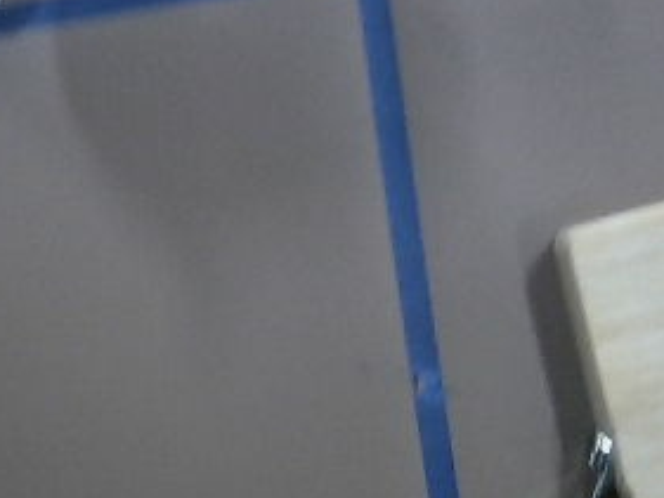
Q: I need to know: is point column 428, row 345 over 60 centimetres from the camera? (Y/N)
A: N
Q: What's the distance from my viewpoint to point column 152, row 116?
A: Around 35.0 centimetres.
Q: How far apart are point column 168, row 300 and point column 506, row 352 in real space, point to point?
A: About 10.8 centimetres apart.
Q: Where along the depth axis is point column 157, row 218, counting from the camera?
A: Point column 157, row 218 sits about 34.9 centimetres away.
Q: Say the depth of point column 573, row 10.
A: Close to 35.3 centimetres.
